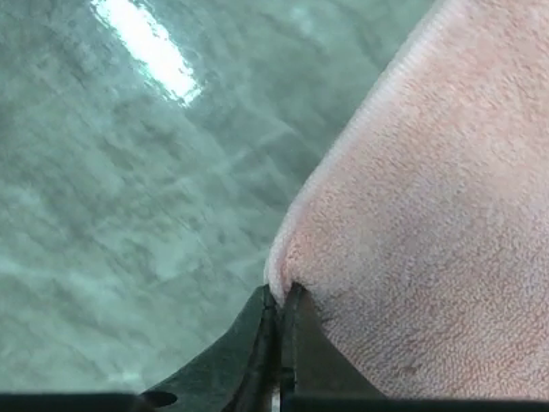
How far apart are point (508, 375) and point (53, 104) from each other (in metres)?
0.148

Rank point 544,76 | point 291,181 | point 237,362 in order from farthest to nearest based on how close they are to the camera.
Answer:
point 291,181, point 544,76, point 237,362

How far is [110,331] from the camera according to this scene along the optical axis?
6.60 inches

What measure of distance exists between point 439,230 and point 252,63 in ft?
0.213

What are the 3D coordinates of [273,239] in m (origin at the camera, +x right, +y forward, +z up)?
(0.000, 0.152, -0.010)

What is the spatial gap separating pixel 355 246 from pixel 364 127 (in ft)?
0.104

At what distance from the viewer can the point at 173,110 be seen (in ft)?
0.471

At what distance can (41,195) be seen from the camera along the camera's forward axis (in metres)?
0.155

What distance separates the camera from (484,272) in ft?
0.463

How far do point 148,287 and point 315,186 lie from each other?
60 millimetres

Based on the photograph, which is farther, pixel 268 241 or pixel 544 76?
pixel 268 241

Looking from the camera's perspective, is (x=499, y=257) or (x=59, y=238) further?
(x=59, y=238)

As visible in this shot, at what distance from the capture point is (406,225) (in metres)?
0.139

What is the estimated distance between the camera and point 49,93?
0.478ft

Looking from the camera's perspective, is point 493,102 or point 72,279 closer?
point 493,102

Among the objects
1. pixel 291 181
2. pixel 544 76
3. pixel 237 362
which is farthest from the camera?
pixel 291 181

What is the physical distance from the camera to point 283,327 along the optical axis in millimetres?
115

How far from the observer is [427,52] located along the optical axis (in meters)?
0.128

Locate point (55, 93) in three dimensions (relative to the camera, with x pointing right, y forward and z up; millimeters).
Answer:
(-58, 145, 30)

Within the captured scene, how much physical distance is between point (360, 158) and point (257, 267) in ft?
0.145

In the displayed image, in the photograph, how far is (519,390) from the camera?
0.150 metres

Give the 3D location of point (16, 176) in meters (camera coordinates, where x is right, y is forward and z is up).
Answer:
(-0.072, 0.154, 0.008)
